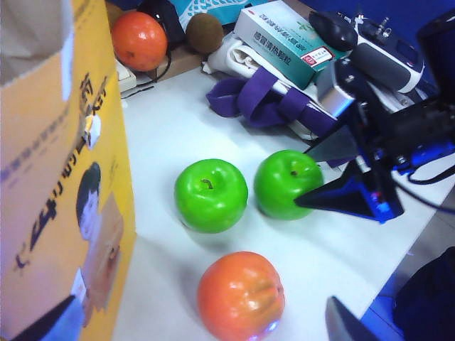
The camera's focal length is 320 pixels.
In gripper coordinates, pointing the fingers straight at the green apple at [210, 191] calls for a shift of 1.6 cm left and 9.4 cm down.
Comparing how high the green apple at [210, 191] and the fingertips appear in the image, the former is higher.
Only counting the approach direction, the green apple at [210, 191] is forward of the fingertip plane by 20.7 cm.
